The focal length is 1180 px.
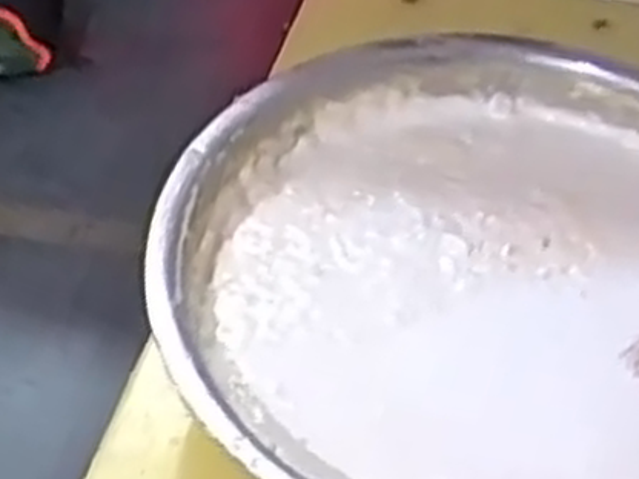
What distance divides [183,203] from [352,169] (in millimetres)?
116

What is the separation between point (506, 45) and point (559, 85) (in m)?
0.038

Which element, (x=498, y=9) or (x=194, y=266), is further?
(x=498, y=9)

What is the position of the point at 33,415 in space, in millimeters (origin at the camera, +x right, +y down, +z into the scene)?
(-158, 97, 653)

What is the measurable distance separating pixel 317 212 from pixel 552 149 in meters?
0.143

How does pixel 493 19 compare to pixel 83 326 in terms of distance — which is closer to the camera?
pixel 83 326

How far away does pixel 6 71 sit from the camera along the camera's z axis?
34.36 inches

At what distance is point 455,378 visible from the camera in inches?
22.09

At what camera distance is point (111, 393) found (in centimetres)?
65.9

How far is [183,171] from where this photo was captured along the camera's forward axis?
599 mm

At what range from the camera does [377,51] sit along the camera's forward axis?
0.671 meters

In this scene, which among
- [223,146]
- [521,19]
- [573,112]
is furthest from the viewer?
[521,19]

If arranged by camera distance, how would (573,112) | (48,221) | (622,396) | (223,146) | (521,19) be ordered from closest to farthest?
(622,396), (223,146), (573,112), (48,221), (521,19)

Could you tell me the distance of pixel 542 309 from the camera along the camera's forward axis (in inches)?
23.35

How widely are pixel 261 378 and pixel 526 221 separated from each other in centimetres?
17.4

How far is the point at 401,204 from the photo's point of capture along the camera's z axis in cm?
63.8

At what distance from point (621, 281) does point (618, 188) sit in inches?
2.81

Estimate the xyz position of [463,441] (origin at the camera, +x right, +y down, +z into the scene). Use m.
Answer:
(0.065, 0.091, 0.532)

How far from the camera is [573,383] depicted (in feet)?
1.833

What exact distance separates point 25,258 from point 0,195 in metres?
0.070

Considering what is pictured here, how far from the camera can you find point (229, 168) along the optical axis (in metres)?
0.621

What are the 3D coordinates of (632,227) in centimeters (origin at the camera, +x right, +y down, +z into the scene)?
(16.7, -0.6, 62.7)

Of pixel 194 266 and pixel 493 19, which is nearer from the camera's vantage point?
pixel 194 266
